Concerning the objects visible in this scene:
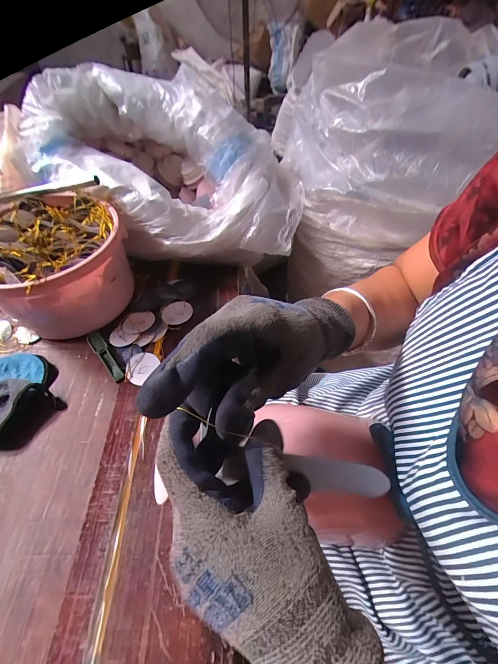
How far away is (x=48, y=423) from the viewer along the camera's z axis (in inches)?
16.11

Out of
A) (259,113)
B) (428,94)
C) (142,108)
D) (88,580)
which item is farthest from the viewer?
(259,113)

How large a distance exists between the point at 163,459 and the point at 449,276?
0.27 m

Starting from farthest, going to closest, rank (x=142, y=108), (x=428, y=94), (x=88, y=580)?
(x=142, y=108) > (x=428, y=94) > (x=88, y=580)

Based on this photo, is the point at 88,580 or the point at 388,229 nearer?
the point at 88,580

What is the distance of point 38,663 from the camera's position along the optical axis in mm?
275

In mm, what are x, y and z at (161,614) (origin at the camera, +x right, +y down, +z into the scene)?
(-84, 273, 295)

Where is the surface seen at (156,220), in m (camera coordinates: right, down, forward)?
(-0.152, -0.183, 0.502)

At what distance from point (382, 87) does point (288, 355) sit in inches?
19.16

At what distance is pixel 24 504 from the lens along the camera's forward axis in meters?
0.35

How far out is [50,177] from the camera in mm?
527

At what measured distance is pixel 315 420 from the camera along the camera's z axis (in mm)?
333

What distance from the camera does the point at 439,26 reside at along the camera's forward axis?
689 mm

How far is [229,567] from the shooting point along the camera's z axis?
14.6 cm

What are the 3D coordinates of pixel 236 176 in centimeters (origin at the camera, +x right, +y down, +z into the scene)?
(-2.2, -28.8, 56.8)

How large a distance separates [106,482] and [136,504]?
0.05 m

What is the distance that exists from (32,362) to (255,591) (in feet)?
1.50

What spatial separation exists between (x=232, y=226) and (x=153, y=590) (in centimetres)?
49.6

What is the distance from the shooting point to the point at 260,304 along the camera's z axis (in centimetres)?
20.7

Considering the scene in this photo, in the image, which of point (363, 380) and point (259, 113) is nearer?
point (363, 380)

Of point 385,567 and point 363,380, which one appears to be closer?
point 385,567

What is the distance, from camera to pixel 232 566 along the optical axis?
146 mm
